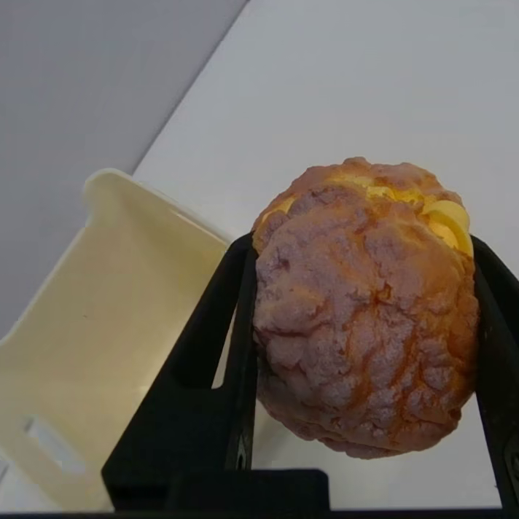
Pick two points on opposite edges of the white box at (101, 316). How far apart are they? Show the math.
True size ≈ 12.9 cm
Edge pixels: (16, 466), (169, 200)
Size in pixels = √((169 − 16)² + (466 − 200)²) = 307 px
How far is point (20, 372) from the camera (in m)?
0.22
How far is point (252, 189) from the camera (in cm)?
33.9
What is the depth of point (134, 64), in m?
0.34
